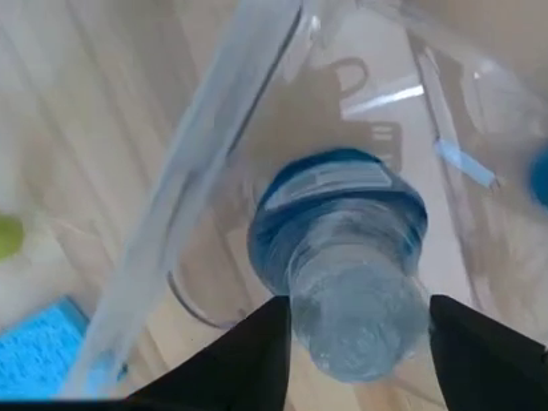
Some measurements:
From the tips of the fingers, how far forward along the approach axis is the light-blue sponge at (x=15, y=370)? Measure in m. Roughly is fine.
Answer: 0.13 m
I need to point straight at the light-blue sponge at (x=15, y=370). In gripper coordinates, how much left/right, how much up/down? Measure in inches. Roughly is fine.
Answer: 8 in to the left / 4 in down
